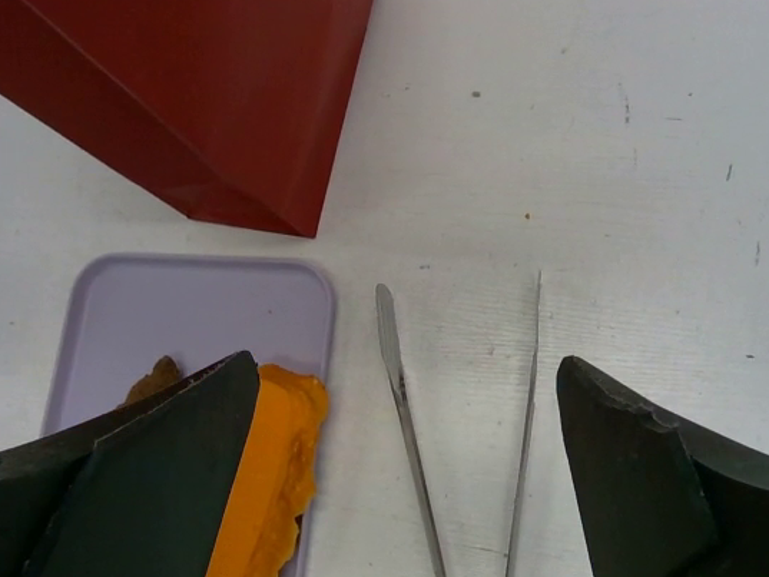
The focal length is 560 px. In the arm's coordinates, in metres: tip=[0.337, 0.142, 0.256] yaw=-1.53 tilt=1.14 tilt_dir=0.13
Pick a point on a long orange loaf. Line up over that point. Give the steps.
Long orange loaf: pixel (274, 488)
Where the gripper would land: (489, 418)
Error right in the picture: about -0.128 m
Error up in the picture: about -0.045 m
Picture right, in the arm's axes = (cos(yaw), sin(yaw)) = (cos(-1.53), sin(-1.53)) = (0.041, -0.999)
Picture up, in the arm's axes = (-sin(yaw), cos(yaw)) = (0.999, 0.041)
Move = error right * picture right + error up * picture up = -0.128 * (0.041, -0.999) + (-0.045) * (0.999, 0.041) = (-0.050, 0.126) m
Goal = tip + move = (0.337, 0.142) + (-0.050, 0.126) = (0.287, 0.268) m
Distance to move = sqrt((-0.050)^2 + 0.126^2) = 0.136 m
Already lined up (within 0.02 m)? 0.136 >= 0.02, so no
